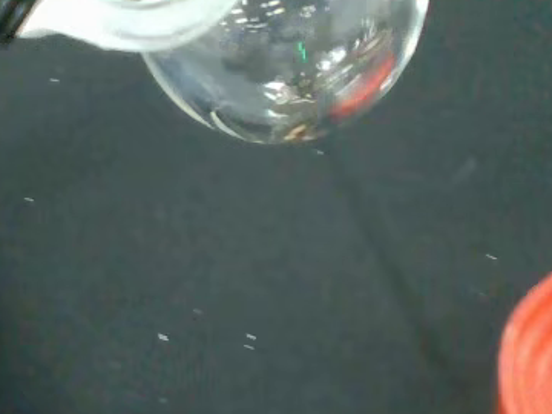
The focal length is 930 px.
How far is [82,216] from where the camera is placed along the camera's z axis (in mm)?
380

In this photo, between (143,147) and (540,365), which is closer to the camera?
(540,365)

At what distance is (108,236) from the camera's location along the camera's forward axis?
0.372 m

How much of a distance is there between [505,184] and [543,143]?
2.6cm

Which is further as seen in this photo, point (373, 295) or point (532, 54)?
point (532, 54)

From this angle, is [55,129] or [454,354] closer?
[454,354]

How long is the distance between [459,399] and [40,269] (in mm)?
166

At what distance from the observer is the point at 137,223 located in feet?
1.232

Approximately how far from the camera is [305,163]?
1.279ft

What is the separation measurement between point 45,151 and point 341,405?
0.585 ft

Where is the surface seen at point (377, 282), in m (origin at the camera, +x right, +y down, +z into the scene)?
(0.038, 0.028, 0.348)

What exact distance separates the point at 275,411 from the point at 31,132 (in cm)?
18.0

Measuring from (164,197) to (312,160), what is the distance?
0.206 feet

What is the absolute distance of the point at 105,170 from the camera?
1.300 ft

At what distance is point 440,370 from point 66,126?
199 millimetres

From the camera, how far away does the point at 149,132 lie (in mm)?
410

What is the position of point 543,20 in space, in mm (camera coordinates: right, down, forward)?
(117, -81, 429)

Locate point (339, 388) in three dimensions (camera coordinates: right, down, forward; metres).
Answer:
(0.022, 0.063, 0.321)

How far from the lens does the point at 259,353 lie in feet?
1.089

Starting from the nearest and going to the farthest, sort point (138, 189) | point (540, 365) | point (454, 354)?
point (540, 365)
point (454, 354)
point (138, 189)

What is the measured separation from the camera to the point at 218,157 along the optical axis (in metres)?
0.397

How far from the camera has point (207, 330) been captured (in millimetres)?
339

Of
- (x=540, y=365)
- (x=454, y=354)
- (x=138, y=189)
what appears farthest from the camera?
(x=138, y=189)
